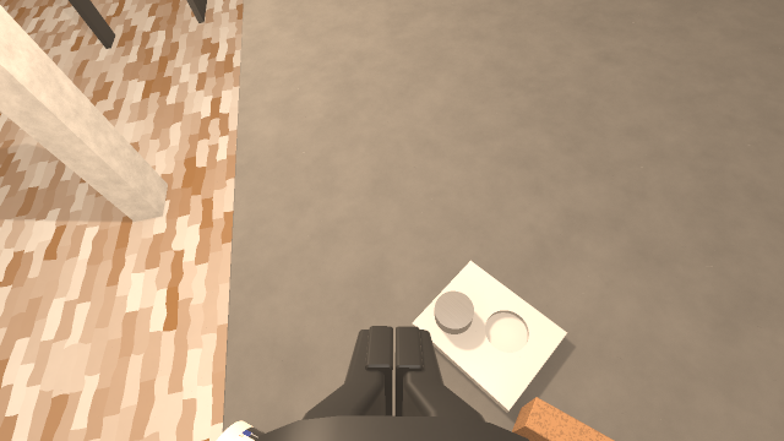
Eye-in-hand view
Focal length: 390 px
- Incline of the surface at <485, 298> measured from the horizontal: 0 deg
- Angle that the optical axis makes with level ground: 57 deg
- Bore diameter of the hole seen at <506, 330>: 51 millimeters
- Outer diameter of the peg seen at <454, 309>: 46 millimeters
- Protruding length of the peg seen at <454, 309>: 22 millimeters
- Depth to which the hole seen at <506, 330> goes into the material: 8 millimeters
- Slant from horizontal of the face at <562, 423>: 0 deg
